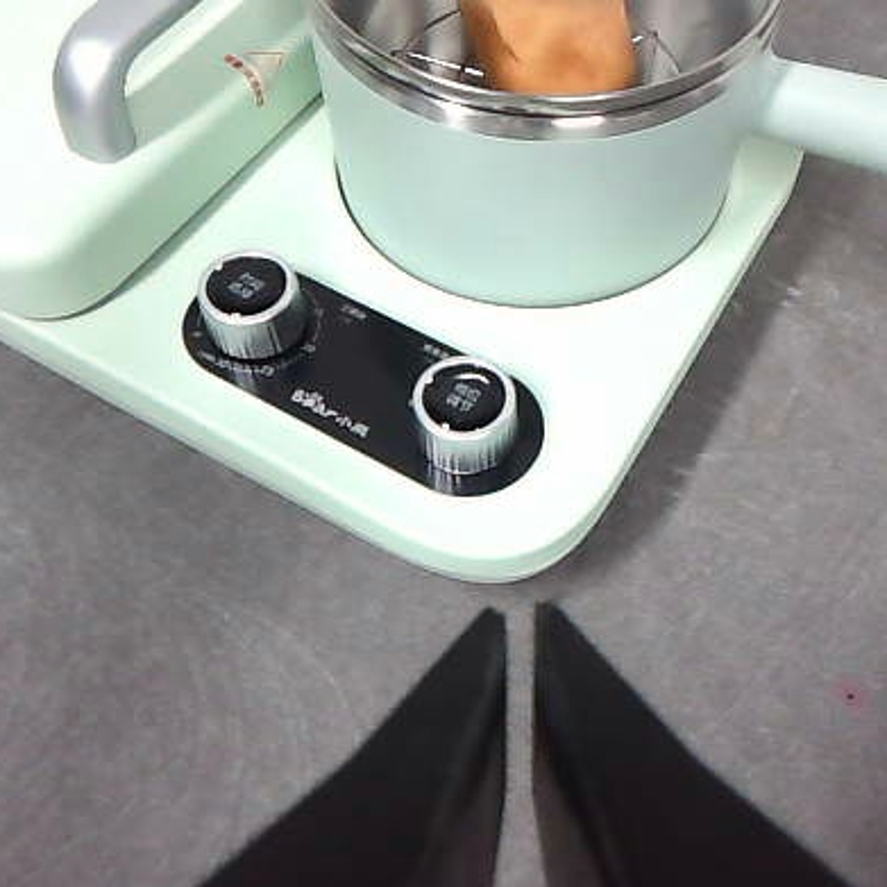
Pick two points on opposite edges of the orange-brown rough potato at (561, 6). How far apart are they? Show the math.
True size ≈ 5.8 cm
Endpoints: (459, 6), (624, 6)
Apparent size = 624 - 459 = 165 px
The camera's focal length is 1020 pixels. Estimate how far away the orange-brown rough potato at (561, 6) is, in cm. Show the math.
Depth = focal length · true size / apparent size = 1020 · 5.8 / 165 = 35.9 cm
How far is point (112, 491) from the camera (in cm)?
38.1
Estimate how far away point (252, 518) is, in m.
0.377
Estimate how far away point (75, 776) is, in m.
0.326
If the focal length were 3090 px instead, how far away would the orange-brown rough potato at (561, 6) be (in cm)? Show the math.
Depth = focal length · true size / apparent size = 3090 · 5.8 / 165 = 108.6 cm
